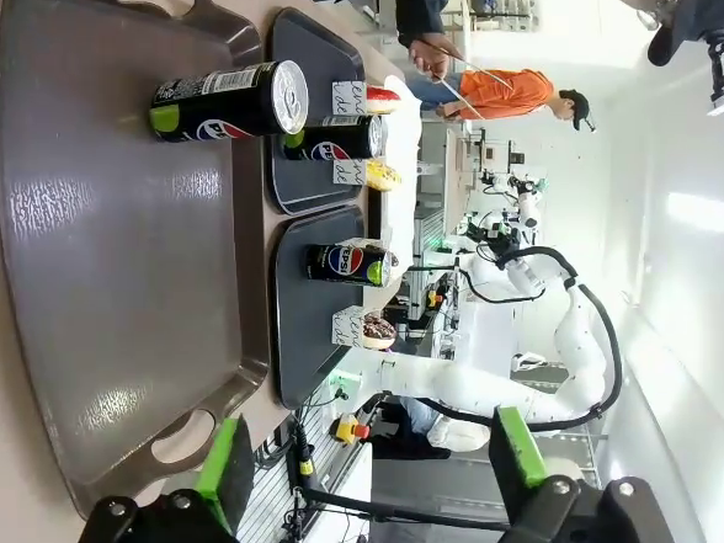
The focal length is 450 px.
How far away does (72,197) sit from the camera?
9.79 inches

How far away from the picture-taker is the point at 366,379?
124.9cm

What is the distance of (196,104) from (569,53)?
11.135 feet

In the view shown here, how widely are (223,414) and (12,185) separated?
29.4 cm

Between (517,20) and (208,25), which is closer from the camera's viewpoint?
(208,25)

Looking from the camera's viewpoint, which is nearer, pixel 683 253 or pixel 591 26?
pixel 683 253

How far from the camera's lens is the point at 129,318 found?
0.31 m

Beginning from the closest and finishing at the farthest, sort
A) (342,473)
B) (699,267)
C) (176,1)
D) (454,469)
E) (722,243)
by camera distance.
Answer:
(176,1)
(342,473)
(722,243)
(699,267)
(454,469)

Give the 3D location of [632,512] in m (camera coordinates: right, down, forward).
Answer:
(0.058, 0.051, 0.072)

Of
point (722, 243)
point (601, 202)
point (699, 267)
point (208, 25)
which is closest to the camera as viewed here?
point (208, 25)

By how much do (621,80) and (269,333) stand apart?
345.5 cm

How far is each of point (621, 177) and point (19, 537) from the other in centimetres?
384.0

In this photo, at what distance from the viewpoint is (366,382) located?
1250mm

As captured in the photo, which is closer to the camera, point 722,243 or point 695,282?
point 722,243

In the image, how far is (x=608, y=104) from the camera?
308.4cm

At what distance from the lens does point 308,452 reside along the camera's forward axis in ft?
3.31

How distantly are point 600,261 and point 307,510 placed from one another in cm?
329.8

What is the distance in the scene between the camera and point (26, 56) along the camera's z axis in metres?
0.19

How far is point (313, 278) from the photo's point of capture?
2.106ft

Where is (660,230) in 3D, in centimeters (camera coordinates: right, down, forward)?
(204.5, -28.5, 257.3)

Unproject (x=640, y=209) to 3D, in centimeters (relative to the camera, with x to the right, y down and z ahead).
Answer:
(206.5, -46.1, 283.9)

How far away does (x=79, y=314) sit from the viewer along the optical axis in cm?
26.3

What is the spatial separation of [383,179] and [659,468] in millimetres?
2897
